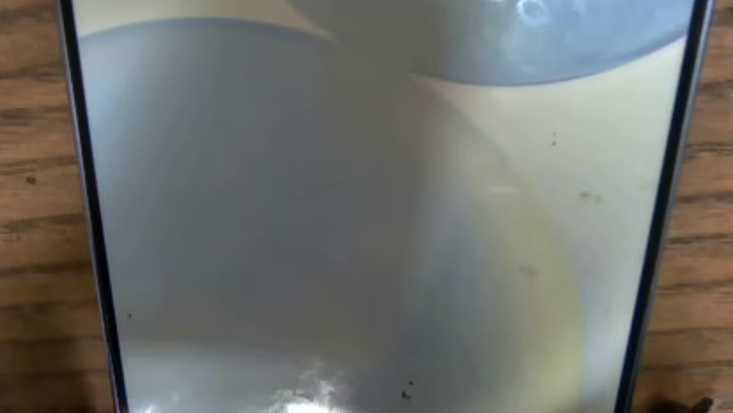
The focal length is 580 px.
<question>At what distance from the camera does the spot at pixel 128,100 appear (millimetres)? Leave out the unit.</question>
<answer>71</answer>
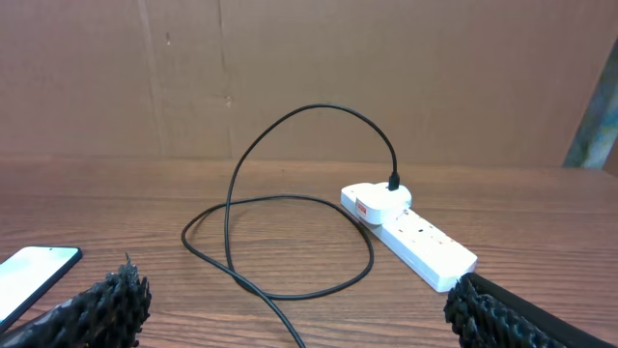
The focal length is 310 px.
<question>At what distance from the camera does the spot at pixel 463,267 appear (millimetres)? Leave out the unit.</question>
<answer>323</answer>
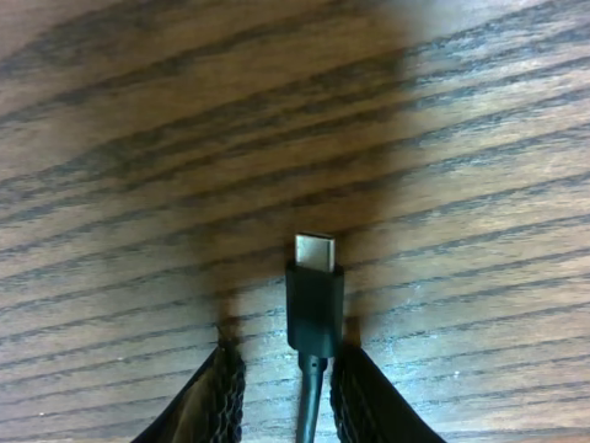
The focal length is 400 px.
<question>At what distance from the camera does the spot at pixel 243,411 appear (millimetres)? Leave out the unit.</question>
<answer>105</answer>
